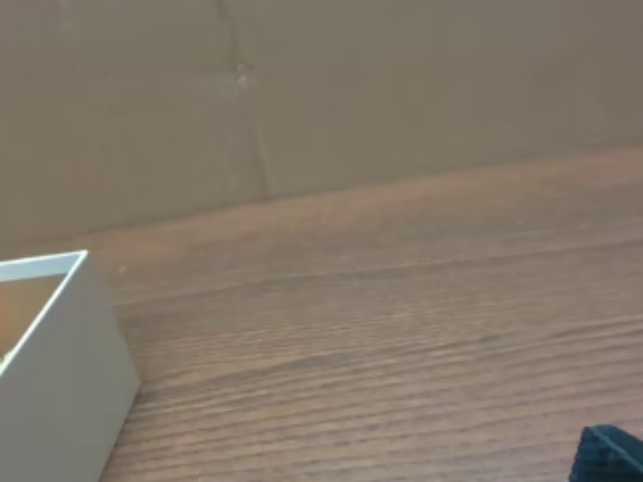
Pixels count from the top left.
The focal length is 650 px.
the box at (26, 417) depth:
29.7 centimetres
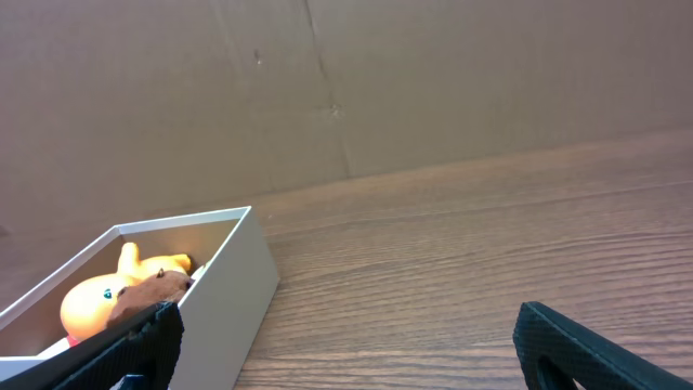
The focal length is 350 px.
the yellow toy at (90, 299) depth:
30.2 centimetres
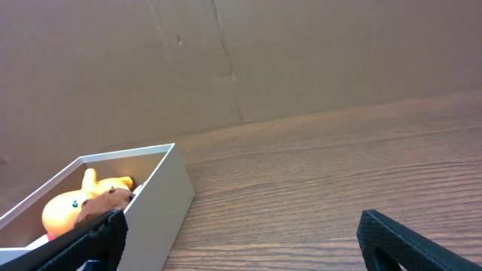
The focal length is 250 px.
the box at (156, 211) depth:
30.5 centimetres
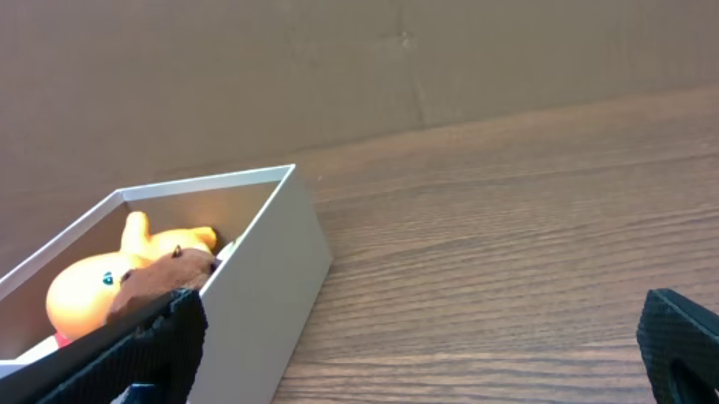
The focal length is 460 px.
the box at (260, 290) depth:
30.5 centimetres
